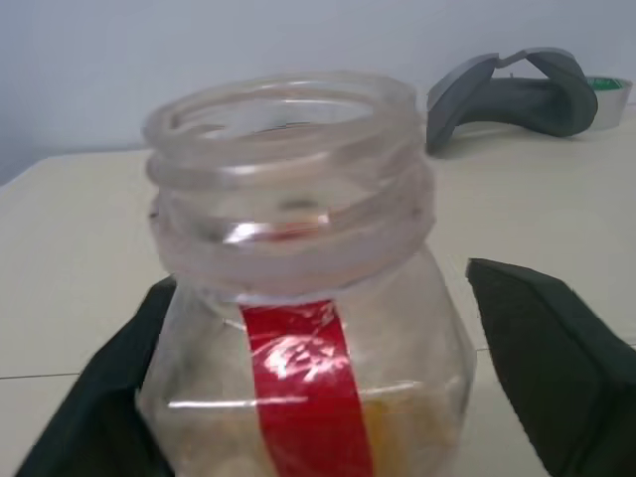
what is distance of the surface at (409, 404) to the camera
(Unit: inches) 3.4 in.
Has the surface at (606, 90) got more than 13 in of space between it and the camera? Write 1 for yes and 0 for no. 1
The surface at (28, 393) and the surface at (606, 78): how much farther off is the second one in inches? 10.9 in.
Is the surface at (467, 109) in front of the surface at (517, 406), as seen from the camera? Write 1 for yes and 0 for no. 0
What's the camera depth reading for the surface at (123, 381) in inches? 2.4 in.
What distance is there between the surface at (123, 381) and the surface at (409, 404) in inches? 2.3 in.
